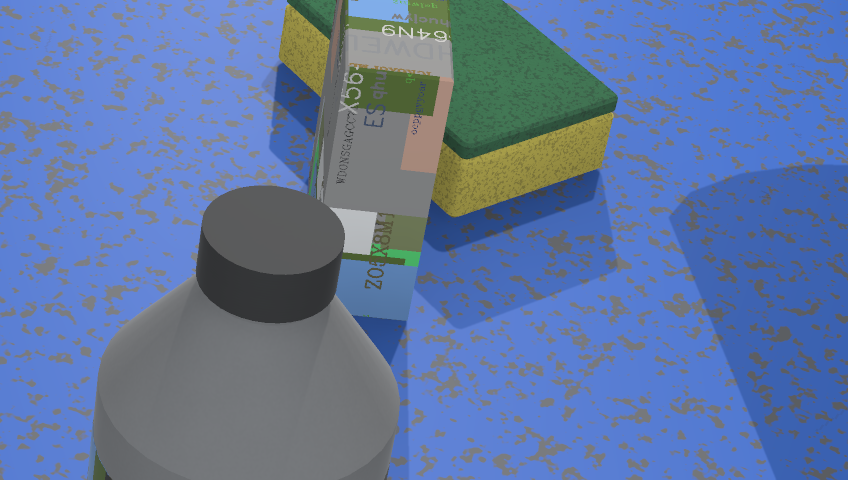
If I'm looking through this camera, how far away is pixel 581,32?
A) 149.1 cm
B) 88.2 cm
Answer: B) 88.2 cm
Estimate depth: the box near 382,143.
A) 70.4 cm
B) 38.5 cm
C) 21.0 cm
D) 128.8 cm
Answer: A) 70.4 cm
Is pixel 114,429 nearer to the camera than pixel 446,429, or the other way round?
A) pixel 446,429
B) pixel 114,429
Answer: B) pixel 114,429
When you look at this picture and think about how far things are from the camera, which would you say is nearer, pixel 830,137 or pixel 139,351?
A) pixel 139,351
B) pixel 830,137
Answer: A) pixel 139,351
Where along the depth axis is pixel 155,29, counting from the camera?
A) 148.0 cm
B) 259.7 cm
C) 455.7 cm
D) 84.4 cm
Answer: D) 84.4 cm
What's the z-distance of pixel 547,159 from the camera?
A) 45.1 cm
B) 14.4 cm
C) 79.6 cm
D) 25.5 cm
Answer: C) 79.6 cm
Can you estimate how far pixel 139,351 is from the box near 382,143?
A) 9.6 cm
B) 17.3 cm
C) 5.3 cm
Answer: B) 17.3 cm
